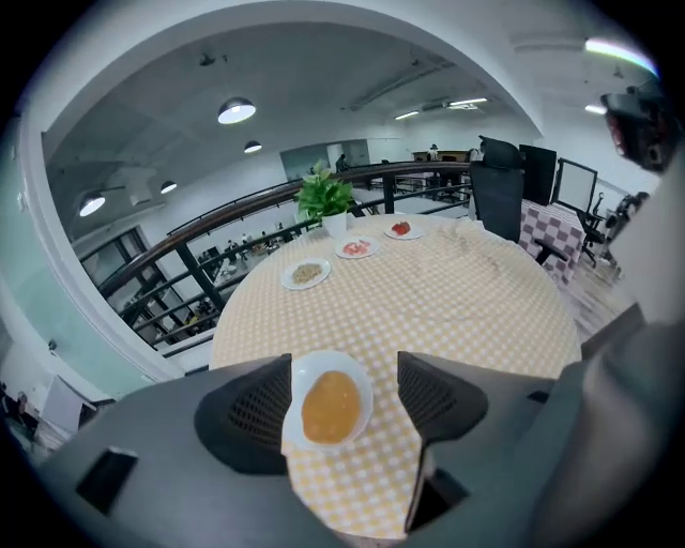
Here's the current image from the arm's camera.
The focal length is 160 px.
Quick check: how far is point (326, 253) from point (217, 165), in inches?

Approx. 260.5 inches.

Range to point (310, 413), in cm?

Approx. 15.7 centimeters.

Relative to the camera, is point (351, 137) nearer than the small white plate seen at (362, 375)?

No.

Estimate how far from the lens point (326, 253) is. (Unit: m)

Approx. 0.578 meters.

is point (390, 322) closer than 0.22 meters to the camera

No.

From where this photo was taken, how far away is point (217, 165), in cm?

Approx. 403.8 centimeters.

